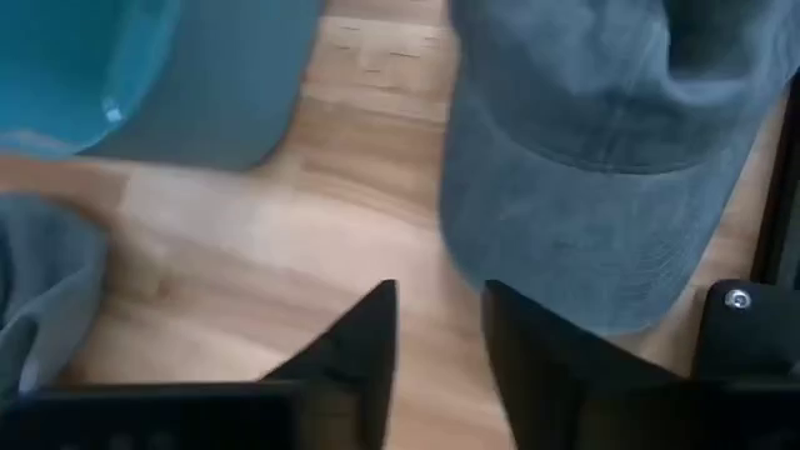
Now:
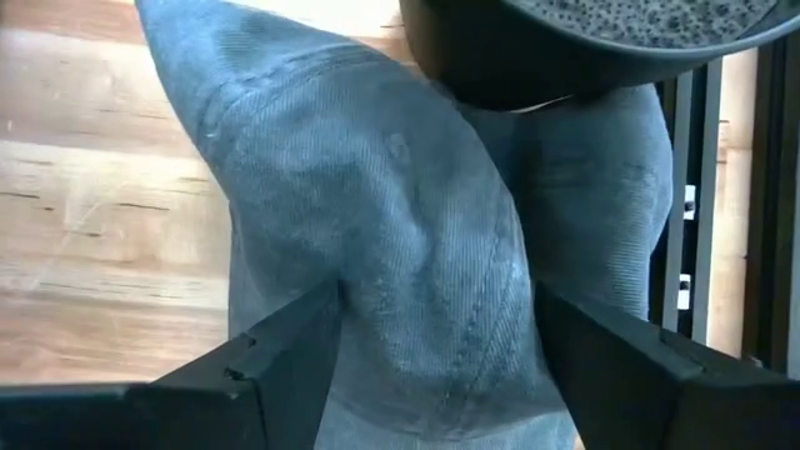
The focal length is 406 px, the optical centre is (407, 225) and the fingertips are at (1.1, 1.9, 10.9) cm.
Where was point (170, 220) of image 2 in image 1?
[418, 63]
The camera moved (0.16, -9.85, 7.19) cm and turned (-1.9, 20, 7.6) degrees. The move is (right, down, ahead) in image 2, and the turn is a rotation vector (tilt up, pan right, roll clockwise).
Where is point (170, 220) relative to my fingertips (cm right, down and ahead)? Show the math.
Match in image 1: (418, 63)
Lens distortion: small
Without the rotation = (418, 63) rotated by (1.9, -20, -7.6) degrees = (246, 46)
Disparity in y = 46 - 220 = -174 px
Pixels from centre = 46 - 225 = -179 px
Depth = (focal length * move down - pixels from centre * move ahead) / disparity = (406 * (-9.85) - (-179) * 7.19) / (-174) = (-3999.1 - (-1287.01)) / (-174) = -2712.09 / (-174) = 15.6 cm
Right of the camera = (x - centre x) * depth / focal length = (170 - 407) * 15.6 / 406 = -9.1 cm
Down from the camera = (y - centre y) * depth / focal length = (220 - 225) * 15.6 / 406 = -0.2 cm
Offset = (right, down, depth) - fingertips = (-9.1, -0.2, 15.6) - (1.1, 1.9, 10.9) = (-10.2, -2.1, 4.7) cm
Between the fingers? no
